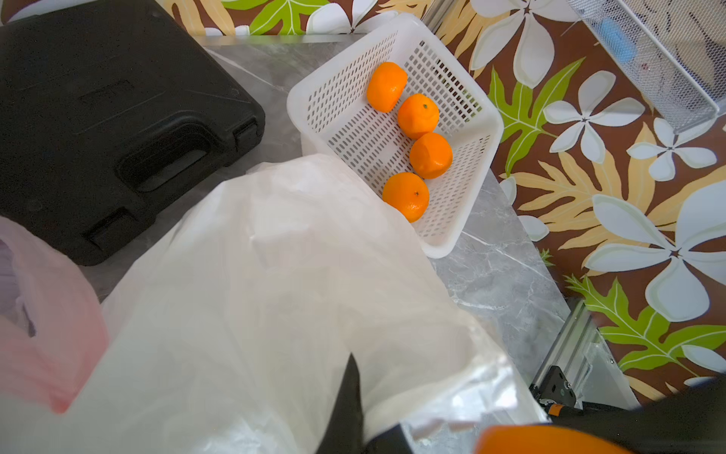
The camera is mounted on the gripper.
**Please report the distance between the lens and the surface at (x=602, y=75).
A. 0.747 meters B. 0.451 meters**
B.

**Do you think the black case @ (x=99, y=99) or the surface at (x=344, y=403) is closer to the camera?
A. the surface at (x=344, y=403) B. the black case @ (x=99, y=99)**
A.

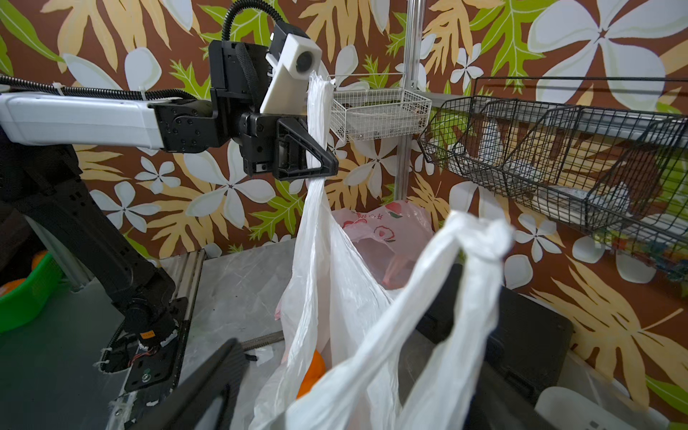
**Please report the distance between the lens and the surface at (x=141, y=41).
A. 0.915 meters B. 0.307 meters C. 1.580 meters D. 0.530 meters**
D.

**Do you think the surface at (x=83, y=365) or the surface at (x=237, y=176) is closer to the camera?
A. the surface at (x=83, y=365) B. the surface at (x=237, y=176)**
A.

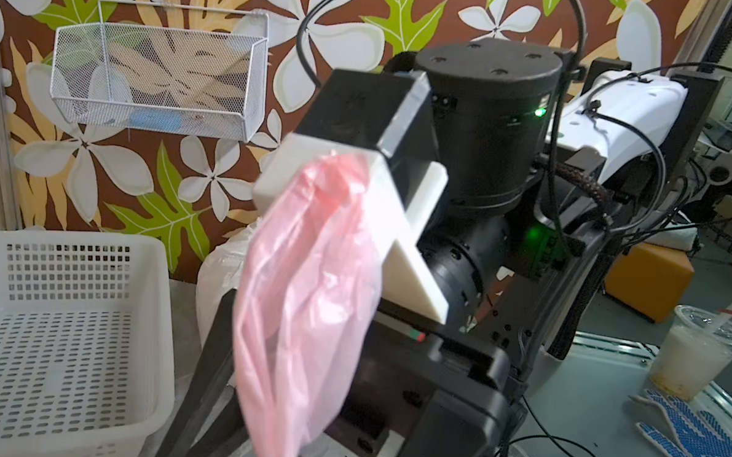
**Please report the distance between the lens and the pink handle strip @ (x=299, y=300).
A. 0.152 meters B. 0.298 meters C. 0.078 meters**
C.

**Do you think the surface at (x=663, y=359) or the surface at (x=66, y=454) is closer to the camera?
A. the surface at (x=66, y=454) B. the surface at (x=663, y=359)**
A.

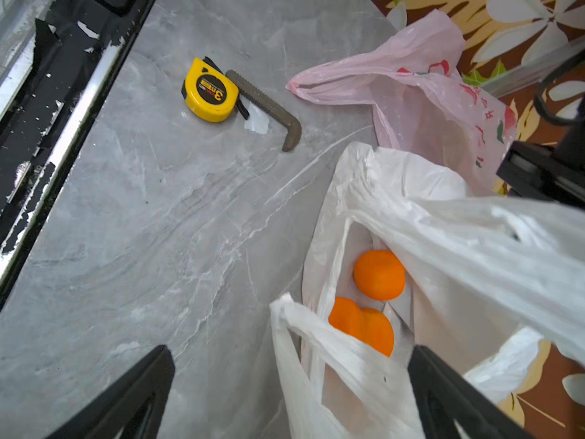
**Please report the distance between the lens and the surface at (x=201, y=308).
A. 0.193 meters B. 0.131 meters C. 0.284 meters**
C.

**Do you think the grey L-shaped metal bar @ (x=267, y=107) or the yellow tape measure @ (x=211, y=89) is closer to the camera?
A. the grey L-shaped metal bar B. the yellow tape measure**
B.

